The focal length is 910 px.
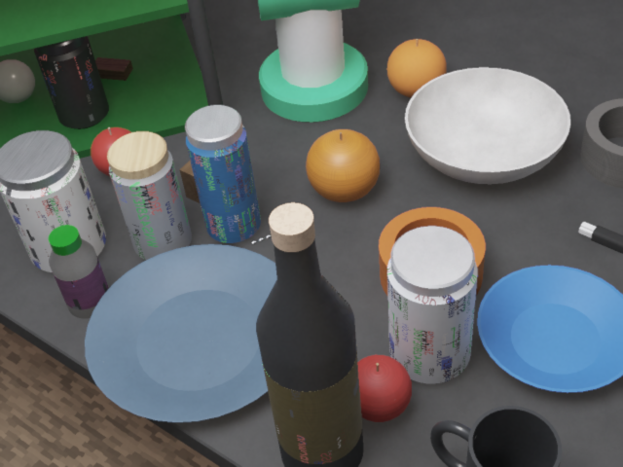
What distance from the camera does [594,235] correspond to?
3.166 feet

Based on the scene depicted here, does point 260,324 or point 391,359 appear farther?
point 391,359

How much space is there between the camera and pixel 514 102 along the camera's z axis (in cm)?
110.7

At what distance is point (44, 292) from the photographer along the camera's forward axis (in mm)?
985

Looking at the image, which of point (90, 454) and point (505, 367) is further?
point (90, 454)

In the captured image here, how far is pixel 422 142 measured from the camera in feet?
3.525

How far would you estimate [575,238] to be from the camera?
3.211 ft

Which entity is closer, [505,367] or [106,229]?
[505,367]

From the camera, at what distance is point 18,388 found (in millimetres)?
1671

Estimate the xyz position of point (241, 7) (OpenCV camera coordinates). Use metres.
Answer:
(-0.103, -0.335, 1.343)

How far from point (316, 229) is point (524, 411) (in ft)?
1.203

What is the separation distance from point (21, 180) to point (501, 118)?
56.8 cm

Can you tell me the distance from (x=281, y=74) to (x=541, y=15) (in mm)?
389

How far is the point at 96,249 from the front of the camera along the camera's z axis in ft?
3.291

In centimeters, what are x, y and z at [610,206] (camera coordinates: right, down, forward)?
(33.2, -3.0, 100.7)

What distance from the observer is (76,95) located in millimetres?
1112

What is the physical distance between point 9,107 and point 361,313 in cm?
58.2
